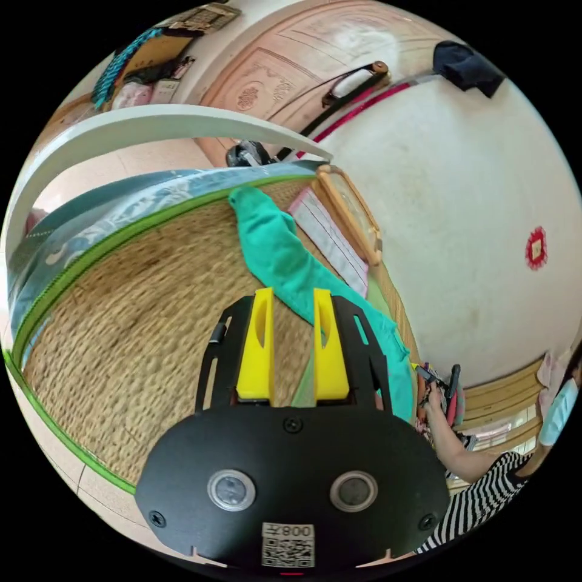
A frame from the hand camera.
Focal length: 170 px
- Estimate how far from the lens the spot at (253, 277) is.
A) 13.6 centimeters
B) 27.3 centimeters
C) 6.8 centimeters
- B
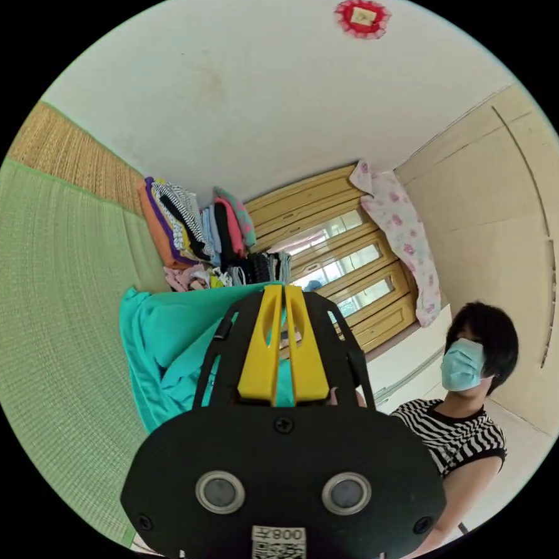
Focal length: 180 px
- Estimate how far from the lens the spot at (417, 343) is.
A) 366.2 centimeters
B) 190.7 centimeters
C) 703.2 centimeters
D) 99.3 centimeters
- B
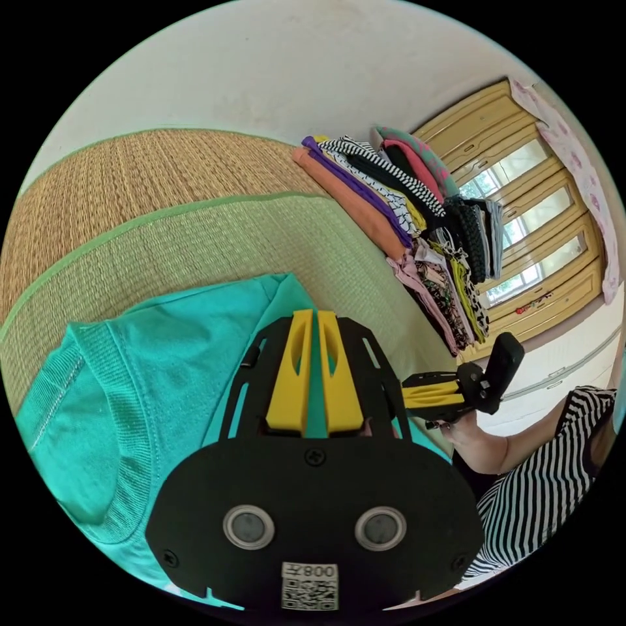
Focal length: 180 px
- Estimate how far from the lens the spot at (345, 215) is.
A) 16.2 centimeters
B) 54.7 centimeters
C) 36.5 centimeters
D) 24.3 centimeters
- B
